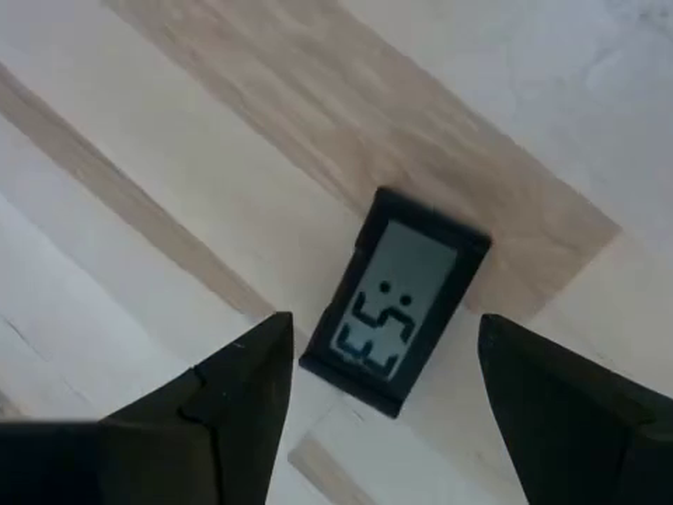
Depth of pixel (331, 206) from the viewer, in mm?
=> around 147 mm
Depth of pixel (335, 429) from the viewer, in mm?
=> around 161 mm
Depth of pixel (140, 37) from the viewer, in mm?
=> around 156 mm
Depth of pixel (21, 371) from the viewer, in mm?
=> around 198 mm
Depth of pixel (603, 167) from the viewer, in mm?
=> around 124 mm
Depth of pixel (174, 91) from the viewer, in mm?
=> around 156 mm
